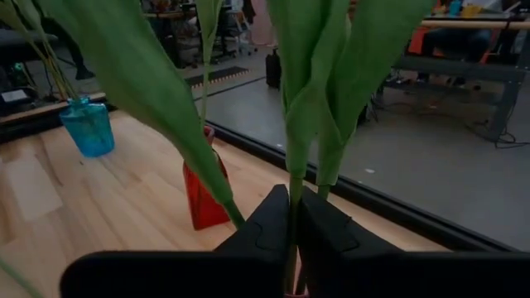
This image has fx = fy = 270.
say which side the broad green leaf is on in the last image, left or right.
left
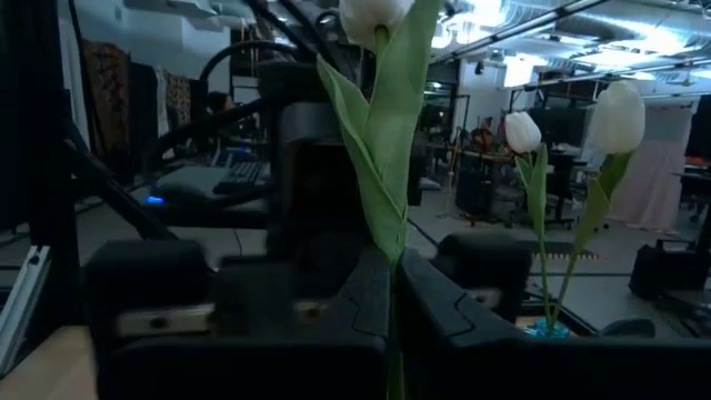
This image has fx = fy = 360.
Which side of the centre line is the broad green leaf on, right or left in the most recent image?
right
